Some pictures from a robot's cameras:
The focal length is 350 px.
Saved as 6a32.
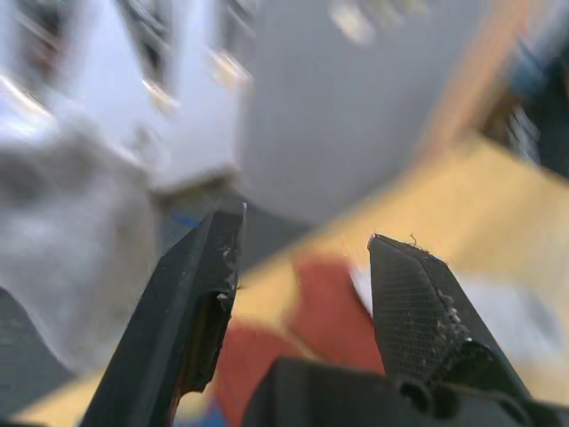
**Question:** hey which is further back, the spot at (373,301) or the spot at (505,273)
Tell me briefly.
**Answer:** The spot at (505,273) lies farther out.

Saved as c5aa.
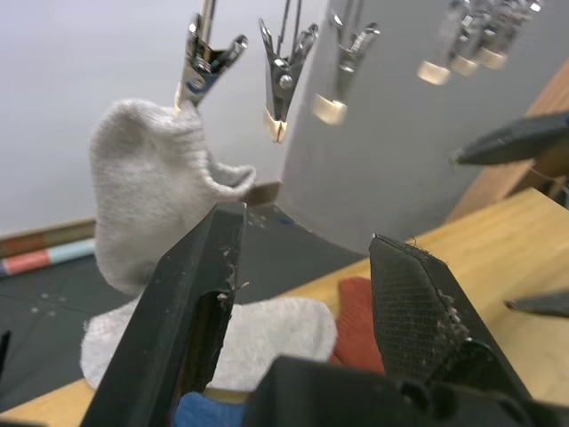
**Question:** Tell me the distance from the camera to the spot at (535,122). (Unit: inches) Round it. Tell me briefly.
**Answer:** 7 inches or so.

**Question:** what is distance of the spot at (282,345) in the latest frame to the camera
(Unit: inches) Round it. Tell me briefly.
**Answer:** About 10 inches.

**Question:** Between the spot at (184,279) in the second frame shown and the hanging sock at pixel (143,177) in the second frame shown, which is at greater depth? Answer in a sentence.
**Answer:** It's the hanging sock at pixel (143,177) in the second frame shown.

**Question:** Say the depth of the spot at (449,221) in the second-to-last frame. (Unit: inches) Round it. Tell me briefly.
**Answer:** Approximately 14 inches.

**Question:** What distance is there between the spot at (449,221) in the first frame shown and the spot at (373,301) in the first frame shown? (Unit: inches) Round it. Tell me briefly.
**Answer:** roughly 11 inches

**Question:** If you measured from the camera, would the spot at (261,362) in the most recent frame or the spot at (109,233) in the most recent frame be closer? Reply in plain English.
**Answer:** The spot at (109,233) in the most recent frame, I think.

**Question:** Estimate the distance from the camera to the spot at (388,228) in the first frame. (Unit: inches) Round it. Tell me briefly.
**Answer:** It's 14 inches away.

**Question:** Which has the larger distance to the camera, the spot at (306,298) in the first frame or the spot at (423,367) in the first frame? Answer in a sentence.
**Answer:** The spot at (306,298) in the first frame is the farther one.

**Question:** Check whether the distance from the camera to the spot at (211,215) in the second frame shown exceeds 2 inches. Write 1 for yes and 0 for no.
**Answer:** 1

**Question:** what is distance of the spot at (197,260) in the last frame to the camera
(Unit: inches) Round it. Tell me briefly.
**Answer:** Around 3 inches.

